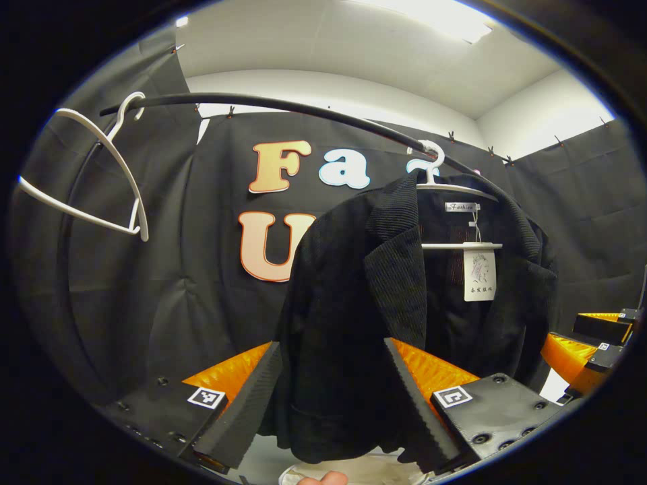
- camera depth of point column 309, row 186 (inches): 37
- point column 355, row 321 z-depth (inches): 10
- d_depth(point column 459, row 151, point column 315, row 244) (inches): 28
